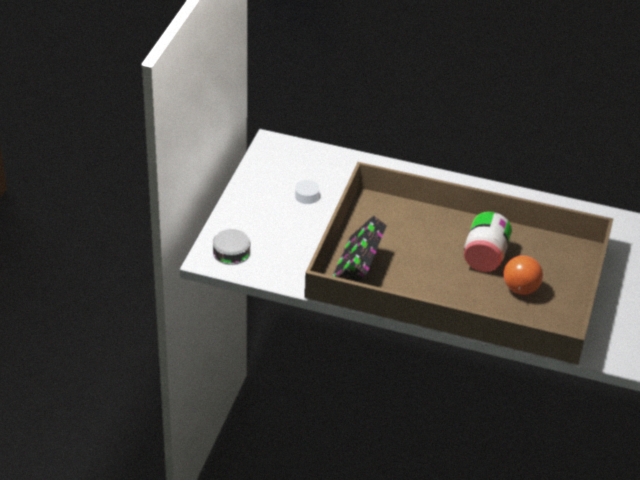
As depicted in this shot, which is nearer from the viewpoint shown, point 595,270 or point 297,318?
point 595,270

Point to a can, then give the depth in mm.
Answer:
(231, 246), 3135 mm

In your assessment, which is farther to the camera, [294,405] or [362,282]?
[294,405]

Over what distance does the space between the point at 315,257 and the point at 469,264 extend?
35.0 centimetres

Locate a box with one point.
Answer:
(360,250)

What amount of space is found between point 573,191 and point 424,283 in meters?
1.83

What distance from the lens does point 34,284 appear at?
439.2 cm

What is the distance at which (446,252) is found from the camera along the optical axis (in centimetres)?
319.3

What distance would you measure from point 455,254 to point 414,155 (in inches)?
69.85

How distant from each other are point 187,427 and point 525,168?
1795 mm

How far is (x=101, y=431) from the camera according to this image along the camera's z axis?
3.97 metres

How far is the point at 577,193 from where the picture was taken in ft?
15.79

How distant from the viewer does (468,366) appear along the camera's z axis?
4201mm

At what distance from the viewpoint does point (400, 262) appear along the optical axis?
3163mm

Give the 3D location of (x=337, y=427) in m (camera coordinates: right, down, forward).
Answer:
(0.049, 0.529, 4.008)

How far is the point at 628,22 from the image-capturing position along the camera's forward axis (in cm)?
560.5

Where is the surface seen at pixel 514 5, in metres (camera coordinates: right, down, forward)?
(0.775, -0.935, 5.667)

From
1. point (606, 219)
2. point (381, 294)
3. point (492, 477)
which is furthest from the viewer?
point (492, 477)

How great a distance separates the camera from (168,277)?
125.50 inches
